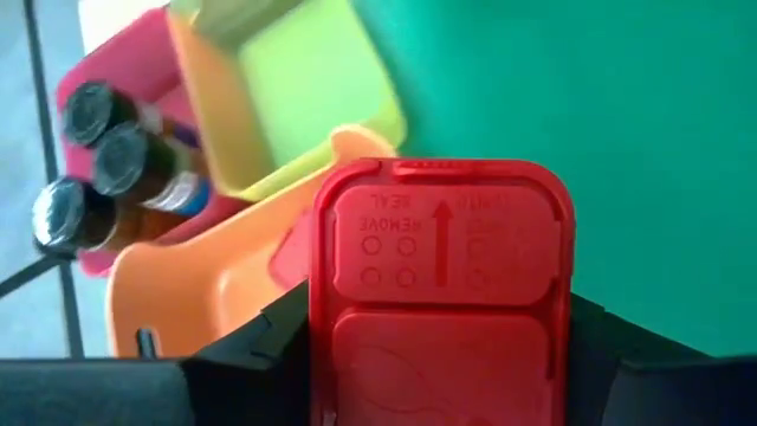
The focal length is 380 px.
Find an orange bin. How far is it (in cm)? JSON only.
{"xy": [193, 288], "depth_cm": 28.3}
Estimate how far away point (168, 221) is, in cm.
25.8
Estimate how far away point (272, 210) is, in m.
0.254
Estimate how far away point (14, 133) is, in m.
1.888
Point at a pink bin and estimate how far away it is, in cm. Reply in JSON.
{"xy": [133, 60], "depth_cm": 32.2}
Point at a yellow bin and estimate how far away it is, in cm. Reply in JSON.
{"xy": [285, 71], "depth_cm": 32.3}
